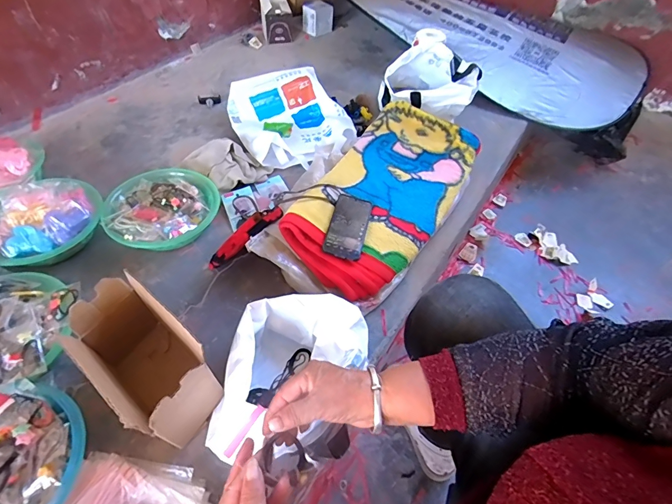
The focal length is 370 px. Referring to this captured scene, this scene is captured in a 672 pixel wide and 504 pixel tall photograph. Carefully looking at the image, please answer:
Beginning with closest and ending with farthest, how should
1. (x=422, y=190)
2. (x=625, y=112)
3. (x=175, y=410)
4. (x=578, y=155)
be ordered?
(x=175, y=410) → (x=422, y=190) → (x=625, y=112) → (x=578, y=155)

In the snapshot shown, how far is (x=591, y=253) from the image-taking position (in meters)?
1.129

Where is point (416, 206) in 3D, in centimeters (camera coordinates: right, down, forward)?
(18.2, -10.4, 84.6)

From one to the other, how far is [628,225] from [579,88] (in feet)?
1.759

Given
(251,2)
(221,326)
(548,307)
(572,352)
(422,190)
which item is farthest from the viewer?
(251,2)

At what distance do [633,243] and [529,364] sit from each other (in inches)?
44.36

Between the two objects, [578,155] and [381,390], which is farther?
[578,155]

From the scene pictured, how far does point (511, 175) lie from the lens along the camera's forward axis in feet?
4.605

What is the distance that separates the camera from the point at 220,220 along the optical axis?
2.933 feet

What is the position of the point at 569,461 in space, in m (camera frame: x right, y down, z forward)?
(0.164, 0.147, 0.260)

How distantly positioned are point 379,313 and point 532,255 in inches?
25.45

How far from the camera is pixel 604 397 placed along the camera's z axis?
0.298 m

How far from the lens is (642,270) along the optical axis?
1113mm

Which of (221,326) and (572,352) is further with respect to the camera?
(221,326)

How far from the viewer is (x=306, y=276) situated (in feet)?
2.451

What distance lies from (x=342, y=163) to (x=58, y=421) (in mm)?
729

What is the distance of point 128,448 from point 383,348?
461 millimetres

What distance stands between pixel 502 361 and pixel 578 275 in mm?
918

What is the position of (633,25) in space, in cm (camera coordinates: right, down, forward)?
(124.5, -95.1, 155.9)

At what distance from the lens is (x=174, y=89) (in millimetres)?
1286

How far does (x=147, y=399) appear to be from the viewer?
2.090 ft

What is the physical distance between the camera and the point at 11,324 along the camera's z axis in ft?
2.007
